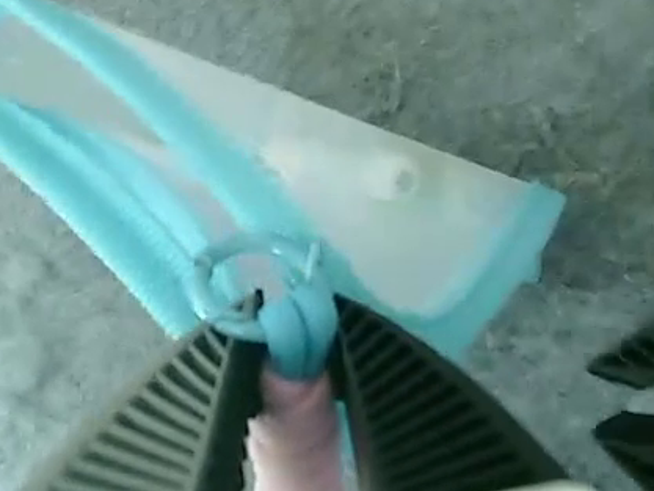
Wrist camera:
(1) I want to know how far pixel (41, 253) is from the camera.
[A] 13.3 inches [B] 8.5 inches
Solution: A
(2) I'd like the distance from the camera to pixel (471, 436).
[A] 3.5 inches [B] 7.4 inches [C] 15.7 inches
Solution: A
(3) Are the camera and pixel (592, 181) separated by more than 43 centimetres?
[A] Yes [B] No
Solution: B
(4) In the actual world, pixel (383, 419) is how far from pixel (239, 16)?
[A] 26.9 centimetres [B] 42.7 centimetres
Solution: A
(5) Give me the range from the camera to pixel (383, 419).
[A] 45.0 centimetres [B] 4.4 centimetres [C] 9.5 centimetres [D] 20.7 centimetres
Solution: C
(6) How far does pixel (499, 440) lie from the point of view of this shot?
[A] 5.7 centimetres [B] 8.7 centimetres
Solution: B
